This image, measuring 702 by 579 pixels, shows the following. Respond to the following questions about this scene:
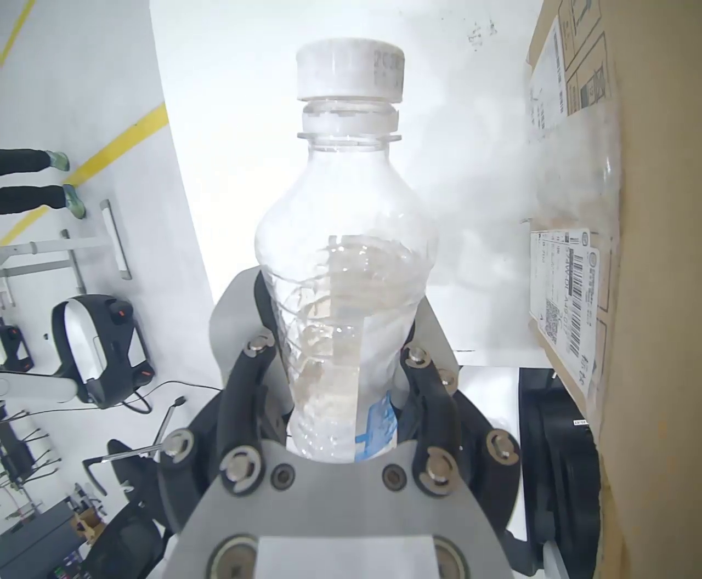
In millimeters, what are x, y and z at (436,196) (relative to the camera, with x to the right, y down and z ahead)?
(93, -94, 257)

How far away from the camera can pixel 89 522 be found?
327.6 centimetres

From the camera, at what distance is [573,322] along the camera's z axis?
0.137 metres

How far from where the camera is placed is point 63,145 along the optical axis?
1515 mm

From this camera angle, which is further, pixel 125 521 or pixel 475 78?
pixel 125 521

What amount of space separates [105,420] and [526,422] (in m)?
3.188

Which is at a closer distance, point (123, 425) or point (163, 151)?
point (163, 151)

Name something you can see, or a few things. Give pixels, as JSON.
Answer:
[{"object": "clear plastic bottle", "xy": [340, 220]}]

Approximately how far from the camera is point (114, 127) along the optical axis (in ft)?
4.229

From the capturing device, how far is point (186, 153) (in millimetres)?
371

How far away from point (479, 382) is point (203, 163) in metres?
0.470

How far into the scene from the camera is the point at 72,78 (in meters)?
1.340

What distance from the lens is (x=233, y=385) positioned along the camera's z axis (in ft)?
0.263

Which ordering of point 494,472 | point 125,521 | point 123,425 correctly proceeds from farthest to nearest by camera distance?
point 123,425, point 125,521, point 494,472

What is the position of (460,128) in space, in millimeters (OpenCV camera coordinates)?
(109, -150, 234)

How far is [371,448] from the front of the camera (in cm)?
12.3

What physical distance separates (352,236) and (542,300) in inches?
7.94

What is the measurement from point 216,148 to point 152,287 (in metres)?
1.469
